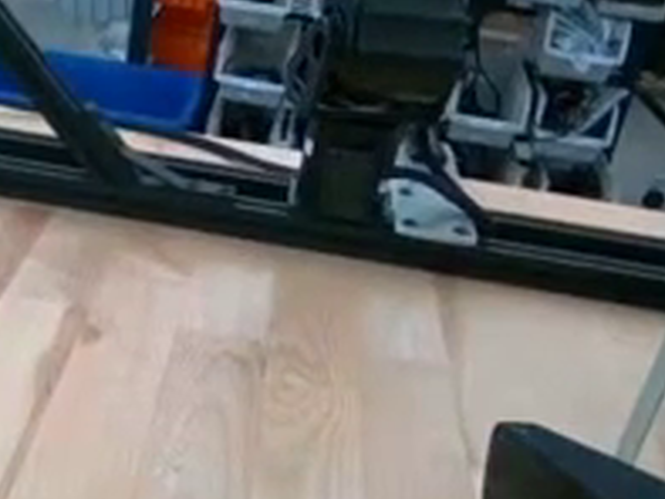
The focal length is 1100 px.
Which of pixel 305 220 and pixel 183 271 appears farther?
pixel 305 220

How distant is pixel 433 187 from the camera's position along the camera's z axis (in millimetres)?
732

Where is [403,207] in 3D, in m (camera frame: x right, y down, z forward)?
(0.040, -0.026, 0.710)

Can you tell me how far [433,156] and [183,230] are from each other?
0.623ft

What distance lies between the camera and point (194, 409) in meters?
0.49

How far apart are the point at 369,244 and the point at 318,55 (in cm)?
11.9

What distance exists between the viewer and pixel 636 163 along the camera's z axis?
373.6cm

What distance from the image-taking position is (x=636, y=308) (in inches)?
27.54

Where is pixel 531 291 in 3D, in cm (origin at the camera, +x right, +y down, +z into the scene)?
(11.5, 2.6, 69.6)

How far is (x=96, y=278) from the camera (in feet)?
1.95

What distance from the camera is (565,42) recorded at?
2.33 meters

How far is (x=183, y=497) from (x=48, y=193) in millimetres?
297

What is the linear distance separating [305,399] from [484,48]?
6.465 feet

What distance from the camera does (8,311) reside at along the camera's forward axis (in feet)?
1.77

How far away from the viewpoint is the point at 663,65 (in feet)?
8.11

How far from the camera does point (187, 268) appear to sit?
2.070 ft

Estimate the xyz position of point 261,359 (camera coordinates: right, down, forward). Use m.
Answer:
(-0.037, 0.055, 0.549)

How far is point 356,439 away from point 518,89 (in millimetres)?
1985

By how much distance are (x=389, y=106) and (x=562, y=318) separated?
15.8 centimetres
